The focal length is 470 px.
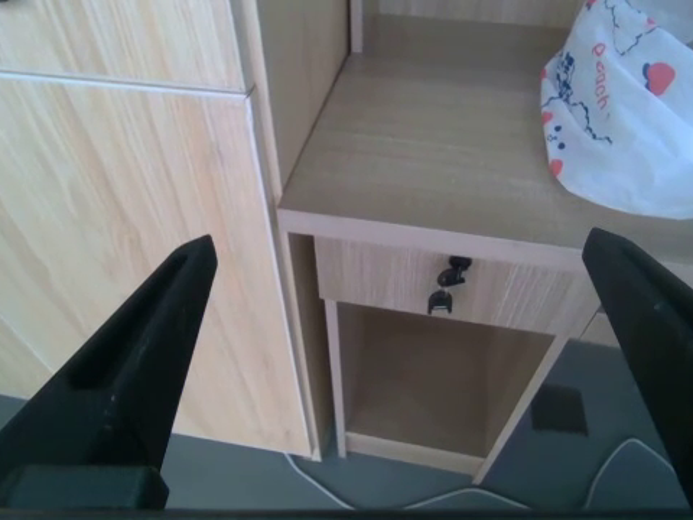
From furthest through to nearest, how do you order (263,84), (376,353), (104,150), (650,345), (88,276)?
(376,353), (88,276), (104,150), (263,84), (650,345)

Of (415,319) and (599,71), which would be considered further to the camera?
(415,319)

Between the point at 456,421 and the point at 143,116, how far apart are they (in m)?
0.787

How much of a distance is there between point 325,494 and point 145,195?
760 mm

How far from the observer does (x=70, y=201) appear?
1.701ft

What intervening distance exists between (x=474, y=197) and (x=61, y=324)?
66.4 cm

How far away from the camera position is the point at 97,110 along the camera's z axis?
41.9 centimetres

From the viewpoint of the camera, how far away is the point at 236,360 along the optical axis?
0.706 metres

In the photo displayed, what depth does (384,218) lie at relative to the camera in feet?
1.458

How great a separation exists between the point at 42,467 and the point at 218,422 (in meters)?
0.909

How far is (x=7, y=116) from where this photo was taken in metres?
0.448

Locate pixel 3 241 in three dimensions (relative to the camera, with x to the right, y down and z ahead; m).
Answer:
(-0.436, -0.023, 0.611)

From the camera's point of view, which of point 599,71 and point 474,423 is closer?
point 599,71

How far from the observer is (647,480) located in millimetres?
974

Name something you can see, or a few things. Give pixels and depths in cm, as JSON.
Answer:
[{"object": "bag", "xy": [656, 117], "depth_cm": 38.1}, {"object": "keyed drawer", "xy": [448, 282], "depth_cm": 46.6}]

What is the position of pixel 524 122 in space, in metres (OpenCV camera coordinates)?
(0.207, -0.158, 0.545)

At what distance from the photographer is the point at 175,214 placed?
1.624 feet

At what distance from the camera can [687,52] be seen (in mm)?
371
